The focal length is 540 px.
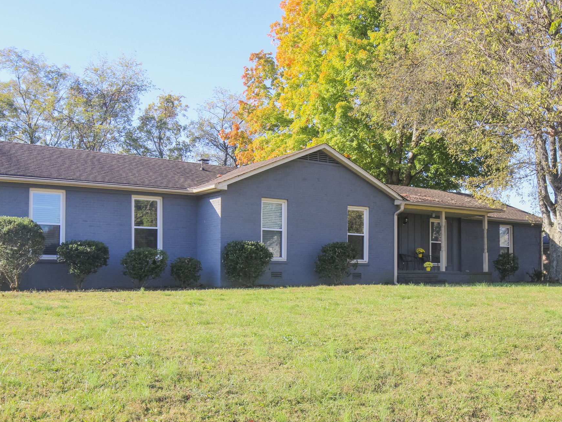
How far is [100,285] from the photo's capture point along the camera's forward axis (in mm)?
14540

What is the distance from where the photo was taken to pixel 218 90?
42533 millimetres

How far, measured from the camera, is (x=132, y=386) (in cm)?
530

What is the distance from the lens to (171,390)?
5327mm

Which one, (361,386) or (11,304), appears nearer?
(361,386)

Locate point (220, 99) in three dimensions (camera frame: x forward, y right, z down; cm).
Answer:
(4278, -483, -888)

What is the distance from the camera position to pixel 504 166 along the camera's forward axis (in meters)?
16.6

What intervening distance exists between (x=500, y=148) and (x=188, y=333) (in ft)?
34.5

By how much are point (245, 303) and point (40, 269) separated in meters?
6.51

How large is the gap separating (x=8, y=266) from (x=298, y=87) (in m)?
18.7

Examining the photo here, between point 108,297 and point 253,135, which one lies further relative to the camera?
point 253,135

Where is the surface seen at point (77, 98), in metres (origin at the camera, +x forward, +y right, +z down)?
(34.77, -13.18, -7.28)

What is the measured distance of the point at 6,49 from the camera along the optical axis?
3465cm

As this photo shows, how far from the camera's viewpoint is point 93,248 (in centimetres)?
1360

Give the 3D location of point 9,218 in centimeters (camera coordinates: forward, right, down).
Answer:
(1211, -612, 18)

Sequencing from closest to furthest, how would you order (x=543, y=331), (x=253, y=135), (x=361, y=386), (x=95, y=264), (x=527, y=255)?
(x=361, y=386), (x=543, y=331), (x=95, y=264), (x=527, y=255), (x=253, y=135)

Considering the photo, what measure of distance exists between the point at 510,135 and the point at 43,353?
35.1 ft

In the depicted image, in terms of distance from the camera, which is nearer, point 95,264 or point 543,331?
point 543,331

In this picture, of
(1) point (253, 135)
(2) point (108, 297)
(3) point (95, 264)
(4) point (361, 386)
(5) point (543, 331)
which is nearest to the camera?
(4) point (361, 386)

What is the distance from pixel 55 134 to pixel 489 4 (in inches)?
1237

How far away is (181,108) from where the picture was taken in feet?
136

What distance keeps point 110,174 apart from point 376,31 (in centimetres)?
1552

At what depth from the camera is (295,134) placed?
26.7 m
